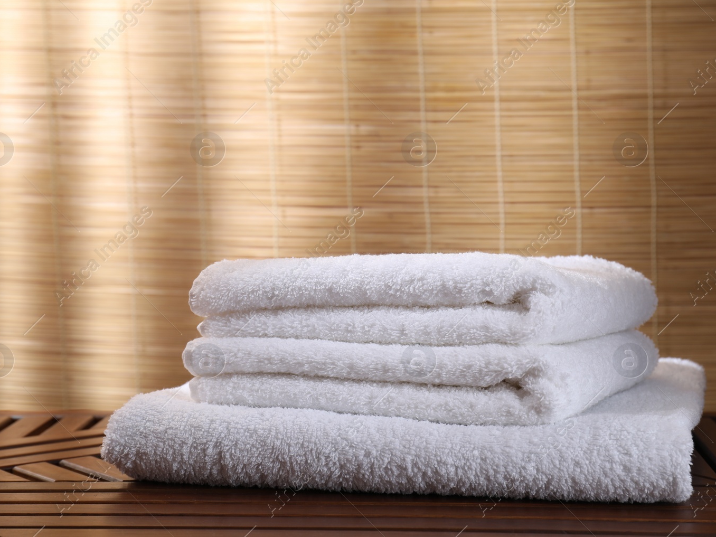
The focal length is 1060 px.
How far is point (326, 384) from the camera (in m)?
0.679
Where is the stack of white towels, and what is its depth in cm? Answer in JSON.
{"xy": [423, 383], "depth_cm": 66.5}
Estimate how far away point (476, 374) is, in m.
0.642
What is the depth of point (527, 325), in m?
0.635
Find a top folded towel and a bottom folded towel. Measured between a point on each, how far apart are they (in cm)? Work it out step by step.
Top folded towel: at (420, 293), depth ≈ 65.8 cm
Bottom folded towel: at (423, 451), depth ≈ 63.2 cm
Gap across the image ≈ 9.4 cm
Depth gap = 65.8 − 63.2 = 2.6 cm
Straight-line distance = √(gap across the image² + depth gap²) = √(9.4² + 2.6²) = 9.8 cm
